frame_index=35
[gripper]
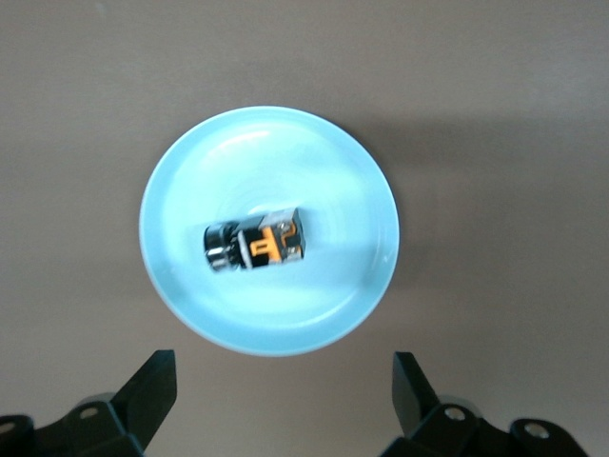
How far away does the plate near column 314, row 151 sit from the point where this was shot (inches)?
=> 10.2
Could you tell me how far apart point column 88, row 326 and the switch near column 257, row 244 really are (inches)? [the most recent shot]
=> 7.0
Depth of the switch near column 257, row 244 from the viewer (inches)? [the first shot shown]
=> 9.7
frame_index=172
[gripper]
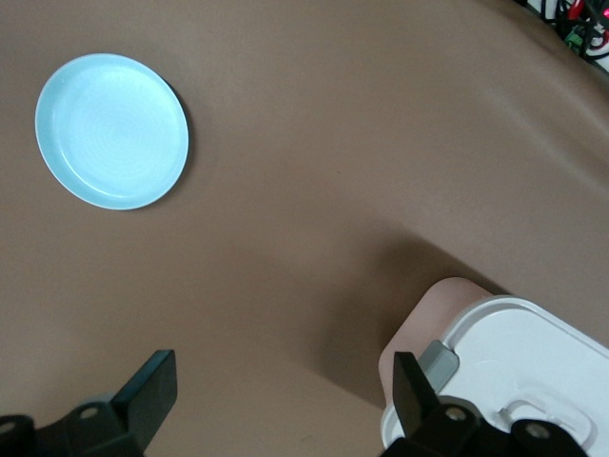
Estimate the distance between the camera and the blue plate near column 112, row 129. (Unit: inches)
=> 18.2
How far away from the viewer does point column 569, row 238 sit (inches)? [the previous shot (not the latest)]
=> 10.9
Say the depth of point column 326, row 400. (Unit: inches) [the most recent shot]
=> 22.5
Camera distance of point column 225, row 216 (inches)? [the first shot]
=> 10.8
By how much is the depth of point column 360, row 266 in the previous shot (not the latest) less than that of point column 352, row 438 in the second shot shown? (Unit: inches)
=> 12.1
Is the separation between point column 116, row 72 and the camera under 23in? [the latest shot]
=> yes
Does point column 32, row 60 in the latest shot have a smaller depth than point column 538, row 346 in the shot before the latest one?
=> no
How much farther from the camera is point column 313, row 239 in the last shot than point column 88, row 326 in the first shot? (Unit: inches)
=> 8.0
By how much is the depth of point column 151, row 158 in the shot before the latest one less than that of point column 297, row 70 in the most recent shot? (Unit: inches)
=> 7.5
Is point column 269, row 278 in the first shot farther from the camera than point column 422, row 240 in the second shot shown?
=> no
